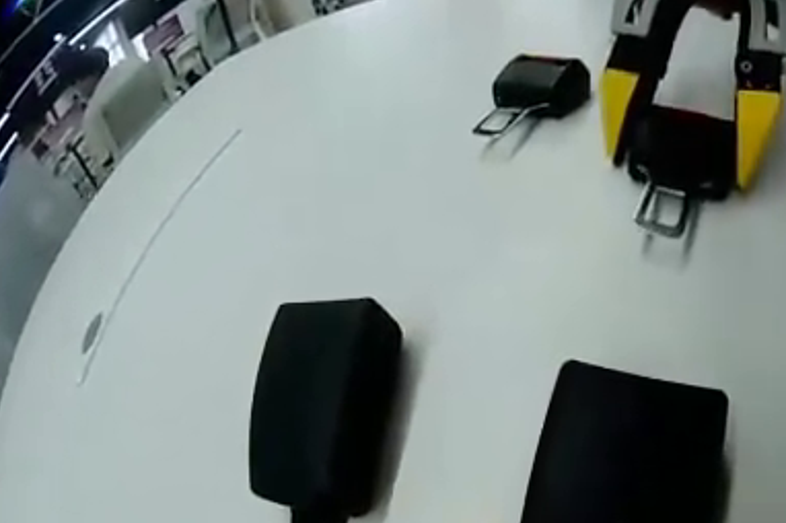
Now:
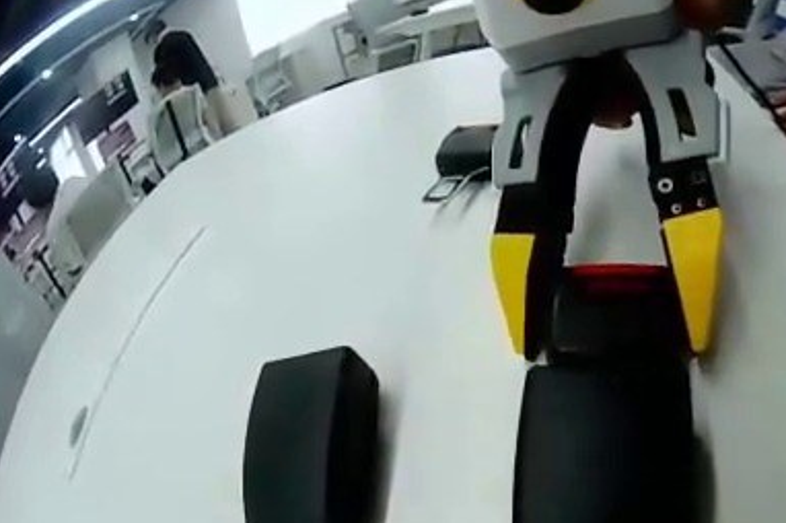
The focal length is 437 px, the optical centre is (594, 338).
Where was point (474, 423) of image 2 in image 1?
[498, 396]
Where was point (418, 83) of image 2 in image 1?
[485, 0]
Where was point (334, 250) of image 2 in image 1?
[372, 174]
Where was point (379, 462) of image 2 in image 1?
[393, 422]
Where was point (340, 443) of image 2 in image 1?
[354, 406]
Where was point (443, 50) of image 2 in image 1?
out of view
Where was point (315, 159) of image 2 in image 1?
[365, 70]
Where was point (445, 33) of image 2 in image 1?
out of view
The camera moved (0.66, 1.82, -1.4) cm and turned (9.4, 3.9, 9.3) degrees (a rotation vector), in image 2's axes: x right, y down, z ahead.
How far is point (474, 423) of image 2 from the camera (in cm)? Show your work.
Same point in image 1: (498, 396)
Lens distortion: small
With the camera's turn undone = (498, 396) rotated by (-9.4, -3.9, -9.3) degrees = (479, 491)
Parallax in y = 491 − 423 = 68 px
Pixels from centre = 491 − 338 = 153 px
Depth = (focal length × move down − pixels from centre × move ahead) / parallax = (437 × 1.82 − 153 × (-1.4)) / 68 = (795.34 − (-214.2)) / 68 = 1009.54 / 68 = 14.8 cm
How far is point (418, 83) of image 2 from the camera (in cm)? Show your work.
Same point in image 1: (485, 0)
Lens distortion: too large to triangulate
Depth ≈ 46.3 cm
